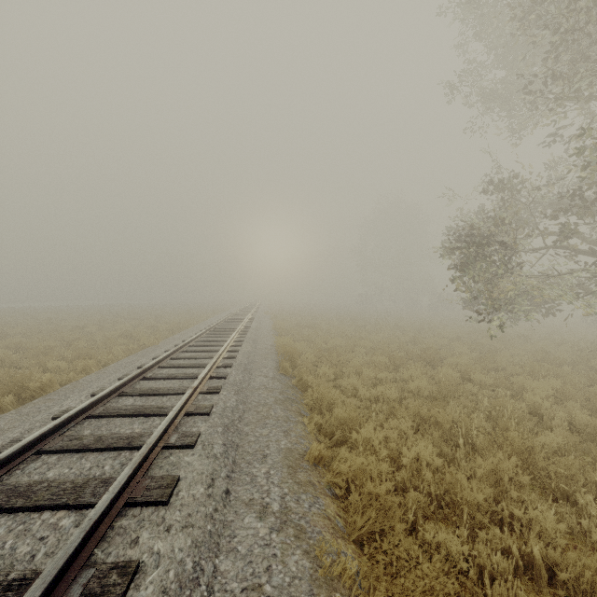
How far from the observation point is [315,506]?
333 cm

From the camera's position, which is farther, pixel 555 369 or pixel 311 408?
pixel 555 369

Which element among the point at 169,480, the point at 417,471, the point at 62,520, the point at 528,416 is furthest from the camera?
the point at 528,416

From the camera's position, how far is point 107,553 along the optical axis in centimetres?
243

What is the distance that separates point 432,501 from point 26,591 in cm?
421

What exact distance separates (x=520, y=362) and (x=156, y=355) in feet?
43.1

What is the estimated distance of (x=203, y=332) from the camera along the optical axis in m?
14.2

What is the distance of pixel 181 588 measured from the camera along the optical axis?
2.21 metres

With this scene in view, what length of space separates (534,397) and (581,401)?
2397 mm

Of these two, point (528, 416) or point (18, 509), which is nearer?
point (18, 509)

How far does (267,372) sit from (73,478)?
5.40 meters

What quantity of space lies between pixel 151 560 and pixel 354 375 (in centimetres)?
725

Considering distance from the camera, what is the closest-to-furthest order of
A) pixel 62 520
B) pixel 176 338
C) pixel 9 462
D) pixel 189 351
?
pixel 62 520, pixel 9 462, pixel 189 351, pixel 176 338

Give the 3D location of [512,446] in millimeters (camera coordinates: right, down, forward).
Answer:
(3157, 2181, 4402)

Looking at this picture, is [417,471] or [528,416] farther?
[528,416]

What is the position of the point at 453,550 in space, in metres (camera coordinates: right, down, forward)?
(1.54, 2.50, 2.96)

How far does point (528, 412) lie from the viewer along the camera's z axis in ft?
22.3

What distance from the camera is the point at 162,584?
2195 mm

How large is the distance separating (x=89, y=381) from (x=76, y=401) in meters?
1.94

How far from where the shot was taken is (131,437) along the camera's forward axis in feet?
13.8

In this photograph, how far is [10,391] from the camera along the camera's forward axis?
673 centimetres

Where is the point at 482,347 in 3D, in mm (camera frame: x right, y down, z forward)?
(9084, 2415, 14719)

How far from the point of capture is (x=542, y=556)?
2.98 m
